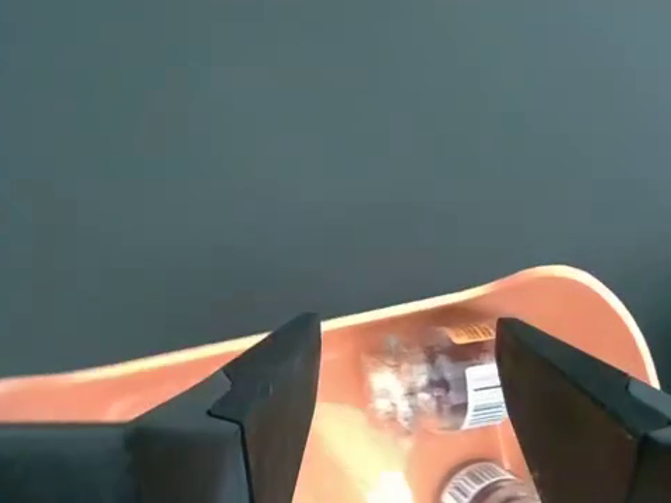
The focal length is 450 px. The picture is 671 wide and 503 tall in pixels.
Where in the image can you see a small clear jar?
(427, 377)

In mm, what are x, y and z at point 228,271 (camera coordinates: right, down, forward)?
(-45, 9, 198)

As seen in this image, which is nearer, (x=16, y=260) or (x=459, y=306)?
(x=459, y=306)

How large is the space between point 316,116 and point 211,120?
4.7 centimetres

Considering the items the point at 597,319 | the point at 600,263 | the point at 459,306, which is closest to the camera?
the point at 597,319

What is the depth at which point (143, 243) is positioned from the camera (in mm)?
195

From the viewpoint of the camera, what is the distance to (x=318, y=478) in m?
0.19

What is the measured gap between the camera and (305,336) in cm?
9.1

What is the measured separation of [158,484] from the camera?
0.04 meters

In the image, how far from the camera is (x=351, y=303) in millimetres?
202

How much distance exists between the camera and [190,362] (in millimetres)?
149

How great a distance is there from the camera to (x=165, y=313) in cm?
19.2

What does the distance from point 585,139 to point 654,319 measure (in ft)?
0.33

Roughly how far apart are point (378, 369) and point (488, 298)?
60 mm

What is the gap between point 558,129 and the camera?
22.9 centimetres

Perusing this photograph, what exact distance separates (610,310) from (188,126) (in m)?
0.18

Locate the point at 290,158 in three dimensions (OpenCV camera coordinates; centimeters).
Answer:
(-2.0, -4.2, 20.8)

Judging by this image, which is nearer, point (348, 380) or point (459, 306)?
point (459, 306)
